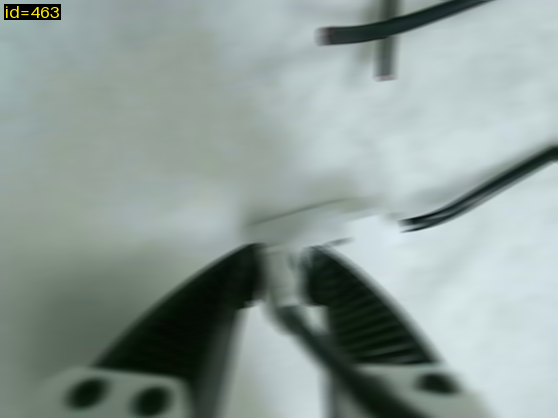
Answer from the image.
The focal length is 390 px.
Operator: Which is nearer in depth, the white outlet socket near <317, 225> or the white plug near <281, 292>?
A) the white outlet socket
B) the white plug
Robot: B)
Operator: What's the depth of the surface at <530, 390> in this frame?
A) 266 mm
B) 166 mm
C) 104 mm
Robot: B)
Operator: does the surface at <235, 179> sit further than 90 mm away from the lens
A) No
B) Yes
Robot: B)
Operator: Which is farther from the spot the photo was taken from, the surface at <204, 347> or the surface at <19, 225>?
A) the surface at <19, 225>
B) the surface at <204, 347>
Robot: A)
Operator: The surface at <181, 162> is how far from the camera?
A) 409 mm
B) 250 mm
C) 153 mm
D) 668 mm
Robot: C)
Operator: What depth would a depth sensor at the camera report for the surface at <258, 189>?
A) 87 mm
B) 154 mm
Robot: B)
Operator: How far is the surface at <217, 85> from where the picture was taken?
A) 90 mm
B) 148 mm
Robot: B)
